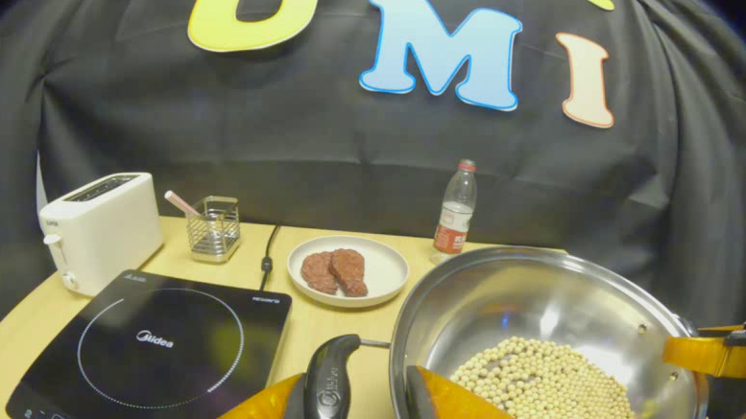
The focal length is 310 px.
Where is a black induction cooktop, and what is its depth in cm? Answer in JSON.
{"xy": [156, 360], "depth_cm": 25.8}
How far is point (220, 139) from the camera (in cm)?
62.4
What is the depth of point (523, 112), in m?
0.602
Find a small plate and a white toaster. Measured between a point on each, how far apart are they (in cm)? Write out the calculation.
Small plate: pixel (386, 271), depth ≈ 56.2 cm
White toaster: pixel (100, 223), depth ≈ 37.0 cm
Difference in the image plane ≈ 47.9 cm
Depth difference = 56.2 - 37.0 = 19.2 cm
Distance = √(difference in the image plane² + depth difference²) = √(47.9² + 19.2²) = 51.6 cm
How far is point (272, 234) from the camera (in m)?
0.672
